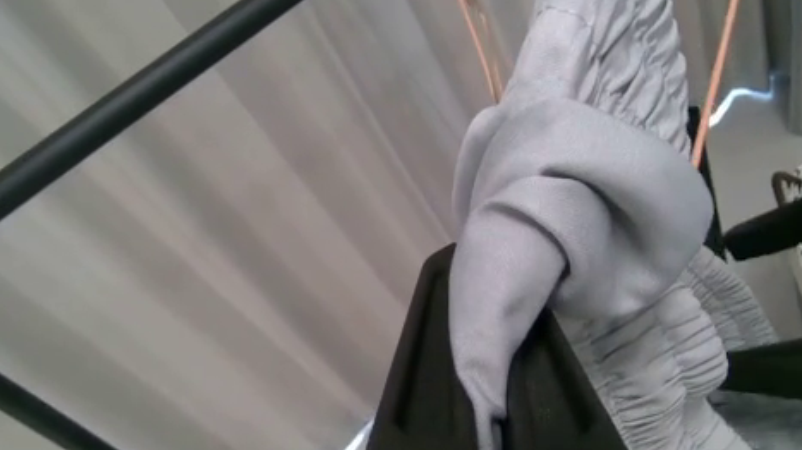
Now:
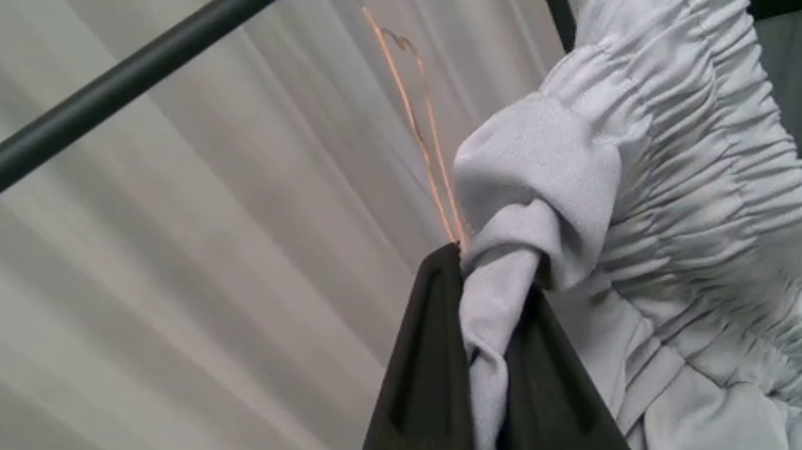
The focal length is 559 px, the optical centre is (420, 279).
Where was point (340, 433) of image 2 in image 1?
[366, 379]
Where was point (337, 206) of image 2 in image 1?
[375, 158]
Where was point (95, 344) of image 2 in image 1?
[139, 282]
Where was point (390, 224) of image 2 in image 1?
[426, 178]
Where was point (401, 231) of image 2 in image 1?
[436, 185]
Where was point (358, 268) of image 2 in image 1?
[392, 221]
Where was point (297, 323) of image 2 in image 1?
[331, 272]
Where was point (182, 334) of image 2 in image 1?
[221, 276]
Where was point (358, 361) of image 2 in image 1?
[382, 307]
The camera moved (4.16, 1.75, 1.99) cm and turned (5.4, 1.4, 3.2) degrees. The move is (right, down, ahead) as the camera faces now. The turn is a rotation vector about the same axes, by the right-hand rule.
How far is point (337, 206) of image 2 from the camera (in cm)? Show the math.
Same point in image 1: (375, 158)
Lens distortion: small
Without the rotation = (375, 158) rotated by (-5.4, -1.4, -3.2) degrees = (357, 215)
Parallax in x = 357 − 337 = 20 px
Pixels from centre = 357 − 420 = -63 px
Depth = (focal length × move right − pixels from centre × move ahead) / parallax = (559 × 4.16 − (-63) × 1.99) / 20 = (2325.44 − (-125.37)) / 20 = 2450.81 / 20 = 122.5 cm
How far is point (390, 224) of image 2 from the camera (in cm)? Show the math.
Same point in image 1: (426, 178)
Lens distortion: small
Without the rotation = (426, 178) rotated by (-5.4, -1.4, -3.2) degrees = (408, 232)
Parallax in x = 408 − 390 = 18 px
Pixels from centre = 408 − 420 = -12 px
Depth = (focal length × move right − pixels from centre × move ahead) / parallax = (559 × 4.16 − (-12) × 1.99) / 18 = (2325.44 − (-23.88)) / 18 = 2349.32 / 18 = 130.5 cm
